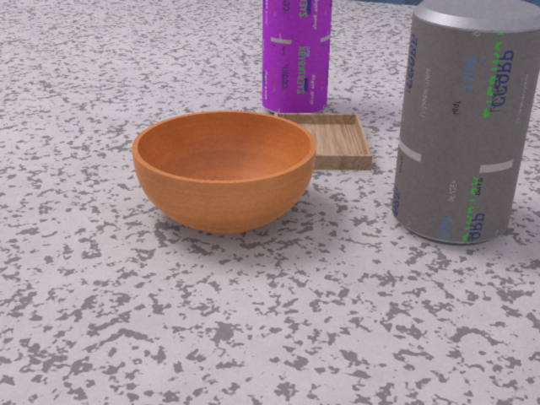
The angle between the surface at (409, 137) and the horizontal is 90°.
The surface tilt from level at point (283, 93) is 90°.
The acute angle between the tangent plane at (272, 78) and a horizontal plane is 90°.
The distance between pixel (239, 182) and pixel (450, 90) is 11.2 cm.
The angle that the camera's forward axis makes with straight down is 62°.
